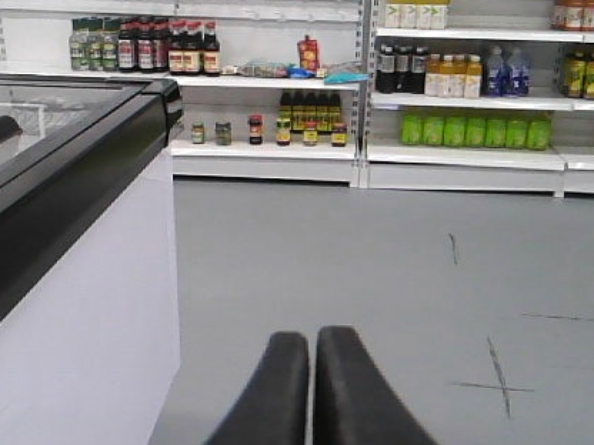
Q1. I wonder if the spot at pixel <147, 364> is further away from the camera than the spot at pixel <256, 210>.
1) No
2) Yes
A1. 1

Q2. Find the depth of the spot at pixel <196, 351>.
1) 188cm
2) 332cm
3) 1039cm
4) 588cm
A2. 1

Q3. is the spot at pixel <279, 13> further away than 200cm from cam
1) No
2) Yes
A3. 2

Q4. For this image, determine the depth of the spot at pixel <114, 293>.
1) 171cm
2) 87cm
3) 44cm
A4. 2

